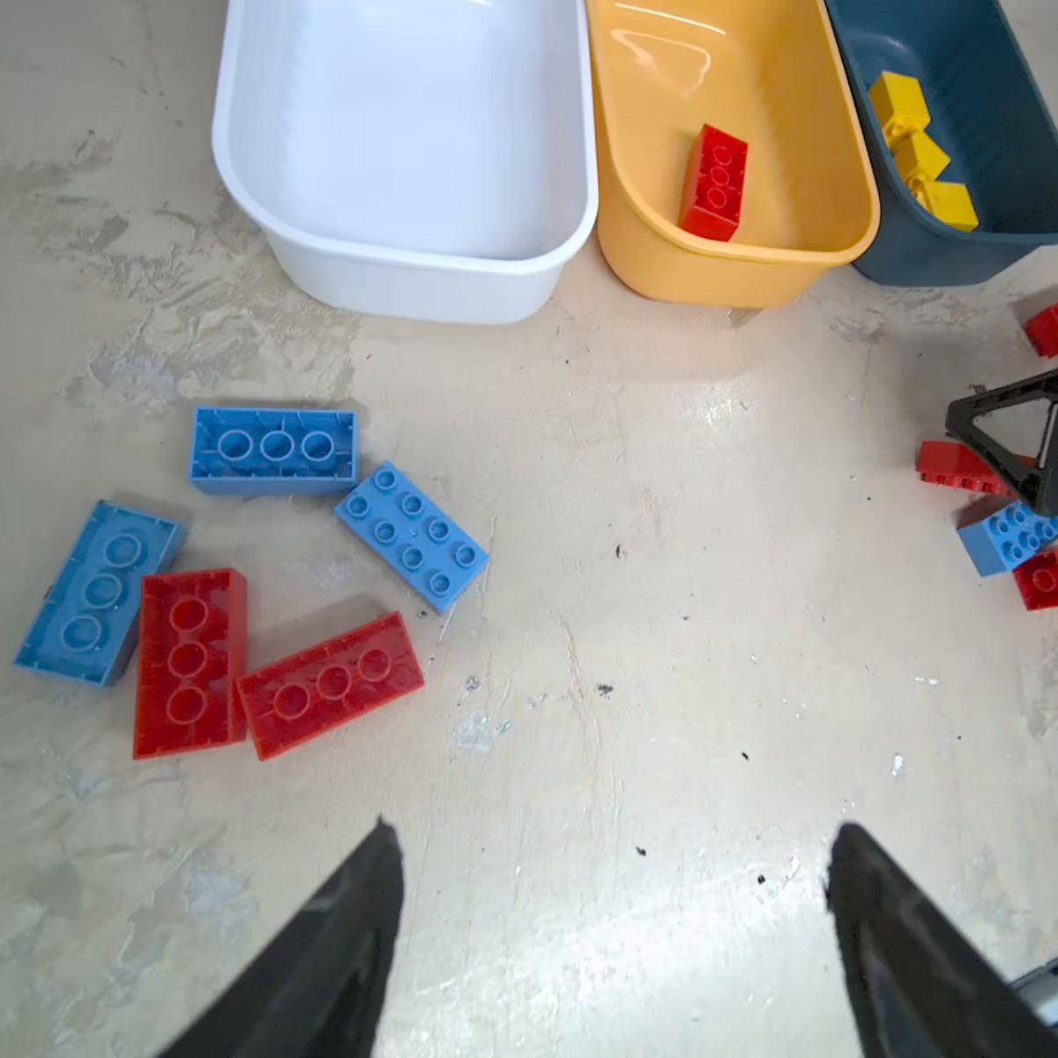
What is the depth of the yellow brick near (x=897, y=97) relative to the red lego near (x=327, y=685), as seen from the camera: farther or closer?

farther

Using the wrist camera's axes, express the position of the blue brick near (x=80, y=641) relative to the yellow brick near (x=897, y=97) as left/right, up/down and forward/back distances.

left by 410 millimeters / down by 325 millimeters / back by 194 millimeters

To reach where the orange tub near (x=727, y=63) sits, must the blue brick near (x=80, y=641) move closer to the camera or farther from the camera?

farther

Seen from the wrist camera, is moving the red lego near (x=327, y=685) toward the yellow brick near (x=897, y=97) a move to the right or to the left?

right

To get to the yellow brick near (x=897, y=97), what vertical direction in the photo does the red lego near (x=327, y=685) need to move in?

up

